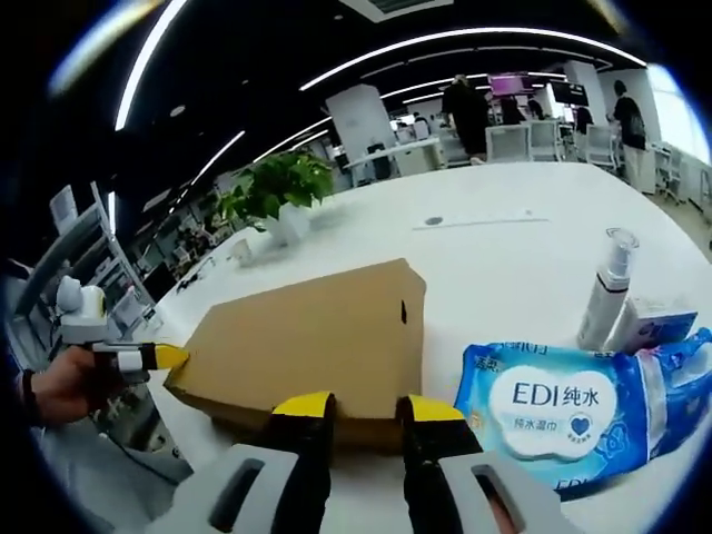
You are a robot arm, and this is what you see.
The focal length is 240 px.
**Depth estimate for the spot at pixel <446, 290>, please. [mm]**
299 mm.

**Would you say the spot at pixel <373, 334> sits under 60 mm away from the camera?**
No.

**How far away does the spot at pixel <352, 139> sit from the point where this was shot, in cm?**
472.6 cm.

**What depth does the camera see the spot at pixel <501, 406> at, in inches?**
5.1 in.

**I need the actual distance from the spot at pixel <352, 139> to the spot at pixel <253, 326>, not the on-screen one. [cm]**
568.7 cm.

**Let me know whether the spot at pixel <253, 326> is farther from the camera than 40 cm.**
No.

